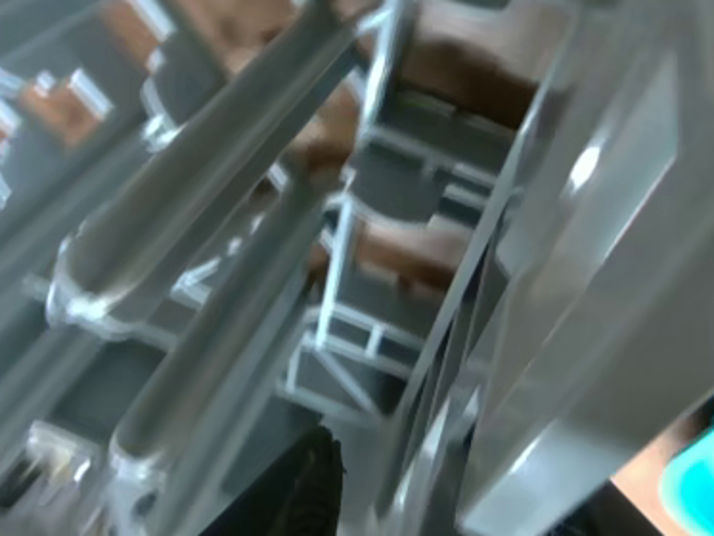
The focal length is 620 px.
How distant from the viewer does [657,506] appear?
24.7cm

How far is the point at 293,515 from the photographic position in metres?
0.07

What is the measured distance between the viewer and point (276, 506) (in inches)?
2.80

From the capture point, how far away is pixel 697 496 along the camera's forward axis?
211 millimetres

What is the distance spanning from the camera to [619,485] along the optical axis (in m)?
0.24
